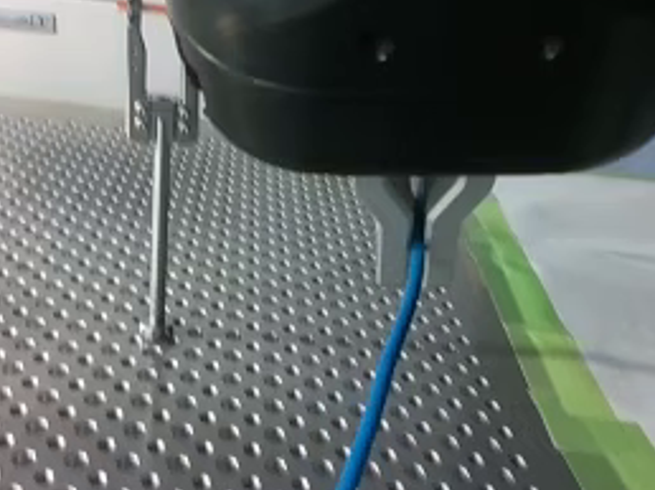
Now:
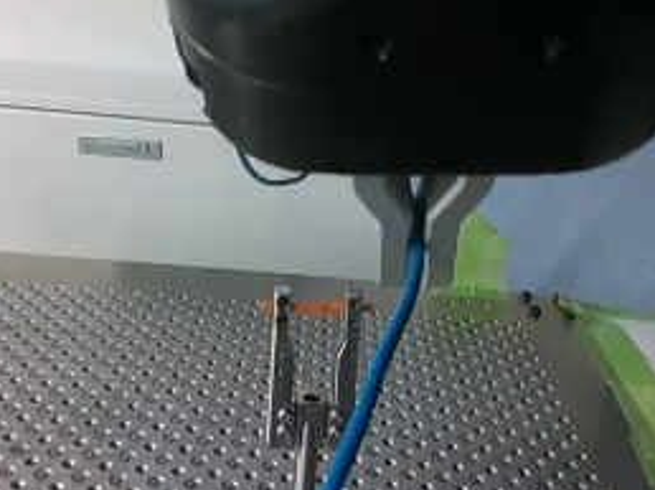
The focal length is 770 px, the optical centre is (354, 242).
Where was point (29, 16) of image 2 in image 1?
out of view
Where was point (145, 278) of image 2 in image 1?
[37, 110]
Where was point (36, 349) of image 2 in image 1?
out of view
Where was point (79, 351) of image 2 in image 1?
out of view
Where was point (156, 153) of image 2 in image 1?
[49, 26]
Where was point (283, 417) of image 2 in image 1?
[140, 116]
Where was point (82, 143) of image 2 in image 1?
out of view
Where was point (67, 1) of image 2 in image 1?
out of view
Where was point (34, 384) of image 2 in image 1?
out of view
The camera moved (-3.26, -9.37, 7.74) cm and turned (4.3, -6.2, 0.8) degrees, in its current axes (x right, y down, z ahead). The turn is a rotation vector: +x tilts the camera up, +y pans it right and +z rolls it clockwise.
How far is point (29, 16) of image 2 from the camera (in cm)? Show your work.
Same point in image 1: out of view, so can't triangulate
Estimated depth: about 126.7 cm
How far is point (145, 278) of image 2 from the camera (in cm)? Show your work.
Same point in image 1: (37, 110)
Lens distortion: small
Without the rotation = (37, 110) rotated by (-4.3, 6.2, -0.8) degrees = (132, 176)
Disparity in y = 176 - 278 = -102 px
Pixels from centre = 176 - 242 = -66 px
Depth = (focal length * move down - pixels from centre * move ahead) / disparity = (770 * (-9.37) - (-66) * 7.74) / (-102) = (-7214.9 - (-510.84)) / (-102) = -6704.06 / (-102) = 65.7 cm
